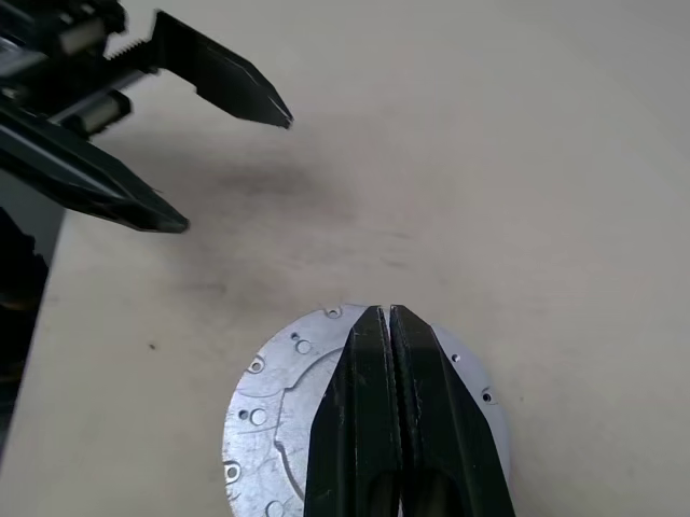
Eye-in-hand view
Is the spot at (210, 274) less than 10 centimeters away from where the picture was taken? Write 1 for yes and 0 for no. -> 0
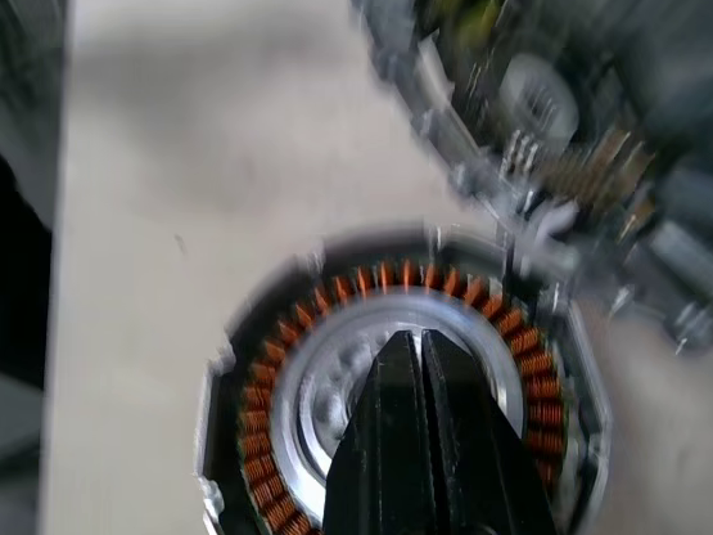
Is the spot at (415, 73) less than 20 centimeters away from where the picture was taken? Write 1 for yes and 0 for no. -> 1
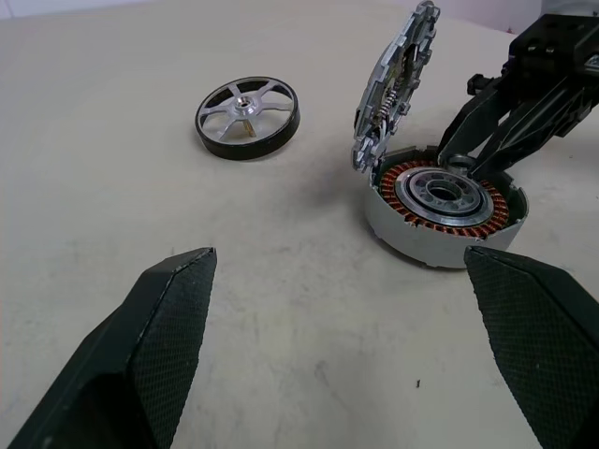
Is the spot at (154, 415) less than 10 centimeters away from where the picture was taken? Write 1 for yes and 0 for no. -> 1
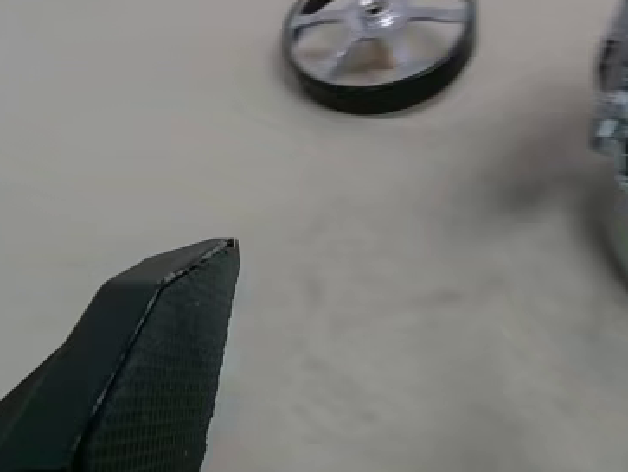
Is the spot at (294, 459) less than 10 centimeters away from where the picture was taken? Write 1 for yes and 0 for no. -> 0
